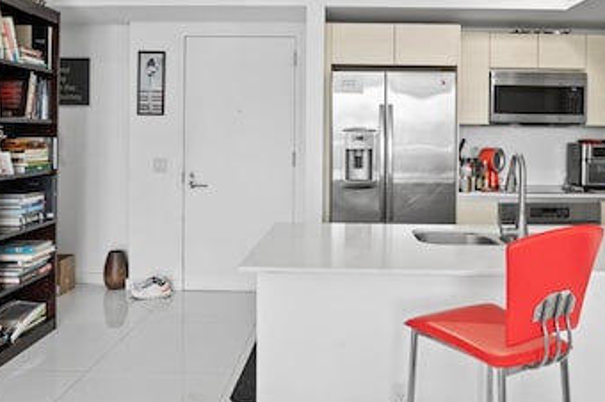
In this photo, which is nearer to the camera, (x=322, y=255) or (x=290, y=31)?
(x=322, y=255)

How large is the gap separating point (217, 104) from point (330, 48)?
3.86 ft

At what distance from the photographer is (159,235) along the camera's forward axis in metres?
5.05

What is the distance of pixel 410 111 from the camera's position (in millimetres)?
4094

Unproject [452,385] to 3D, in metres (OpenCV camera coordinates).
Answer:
(0.54, 0.65, 2.22)

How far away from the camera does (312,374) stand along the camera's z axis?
225cm

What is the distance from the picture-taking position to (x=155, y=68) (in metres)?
4.88

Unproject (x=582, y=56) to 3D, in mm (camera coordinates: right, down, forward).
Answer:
(2093, -1078, 4319)

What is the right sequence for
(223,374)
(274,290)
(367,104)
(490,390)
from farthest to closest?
(367,104) > (223,374) > (274,290) > (490,390)

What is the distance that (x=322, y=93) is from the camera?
4.11 m

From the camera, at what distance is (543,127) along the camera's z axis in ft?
15.6

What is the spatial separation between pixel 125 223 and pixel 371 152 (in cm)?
225

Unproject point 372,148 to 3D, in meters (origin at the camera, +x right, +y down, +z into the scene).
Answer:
(0.48, -0.36, 4.10)

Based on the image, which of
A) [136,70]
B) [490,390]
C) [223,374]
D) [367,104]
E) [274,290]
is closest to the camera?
[490,390]

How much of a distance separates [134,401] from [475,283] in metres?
1.74

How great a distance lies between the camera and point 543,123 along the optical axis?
4.38 metres

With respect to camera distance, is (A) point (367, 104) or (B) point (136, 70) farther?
(B) point (136, 70)

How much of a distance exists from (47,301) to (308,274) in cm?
253

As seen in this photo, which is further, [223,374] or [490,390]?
[223,374]

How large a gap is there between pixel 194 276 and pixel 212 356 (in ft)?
5.00

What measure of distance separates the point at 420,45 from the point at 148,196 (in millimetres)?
2470

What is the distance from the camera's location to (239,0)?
161 inches

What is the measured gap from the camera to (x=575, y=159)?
4.52 m
